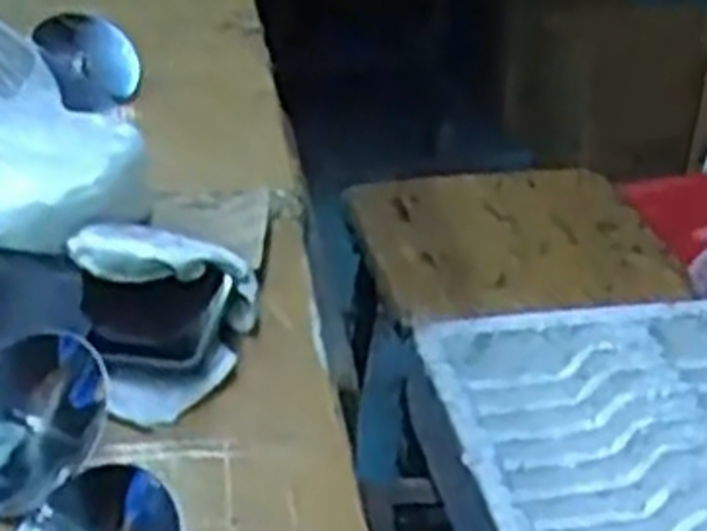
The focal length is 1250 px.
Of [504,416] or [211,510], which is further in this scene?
[504,416]

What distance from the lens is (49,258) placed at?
2.282 feet

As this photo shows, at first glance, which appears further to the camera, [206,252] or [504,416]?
[504,416]

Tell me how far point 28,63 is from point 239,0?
527mm

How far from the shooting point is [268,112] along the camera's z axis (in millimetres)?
1006

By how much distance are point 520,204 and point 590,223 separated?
0.073 metres

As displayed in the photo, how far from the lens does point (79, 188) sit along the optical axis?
0.676m

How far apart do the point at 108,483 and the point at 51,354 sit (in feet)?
0.292

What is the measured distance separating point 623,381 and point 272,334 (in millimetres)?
402

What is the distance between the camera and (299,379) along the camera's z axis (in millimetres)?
653

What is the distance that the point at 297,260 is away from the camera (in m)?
0.759

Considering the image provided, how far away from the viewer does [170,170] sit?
1.005 meters

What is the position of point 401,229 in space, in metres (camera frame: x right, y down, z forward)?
(0.046, -0.035, 1.193)

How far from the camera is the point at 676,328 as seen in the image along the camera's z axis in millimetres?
1041

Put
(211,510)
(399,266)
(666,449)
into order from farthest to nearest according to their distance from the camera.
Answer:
(399,266) > (666,449) > (211,510)

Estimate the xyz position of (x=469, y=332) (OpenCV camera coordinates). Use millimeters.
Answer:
(95, 55, 1013)

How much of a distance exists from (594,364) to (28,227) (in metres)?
0.510

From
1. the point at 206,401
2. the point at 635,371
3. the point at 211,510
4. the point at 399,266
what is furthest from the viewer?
the point at 399,266

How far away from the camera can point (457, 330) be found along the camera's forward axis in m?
1.009

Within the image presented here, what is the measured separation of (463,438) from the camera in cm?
89.9

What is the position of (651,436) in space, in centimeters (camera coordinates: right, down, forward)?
(22.1, 12.6, 92.1)

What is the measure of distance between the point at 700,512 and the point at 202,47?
0.527 meters

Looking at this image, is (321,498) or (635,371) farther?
(635,371)
